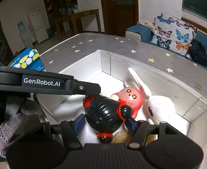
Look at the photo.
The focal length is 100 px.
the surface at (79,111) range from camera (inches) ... 8.1
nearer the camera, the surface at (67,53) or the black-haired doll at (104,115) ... black-haired doll at (104,115)
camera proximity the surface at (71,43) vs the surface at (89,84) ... surface at (89,84)
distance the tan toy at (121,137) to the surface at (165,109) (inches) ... 3.2
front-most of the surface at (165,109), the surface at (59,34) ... surface at (165,109)
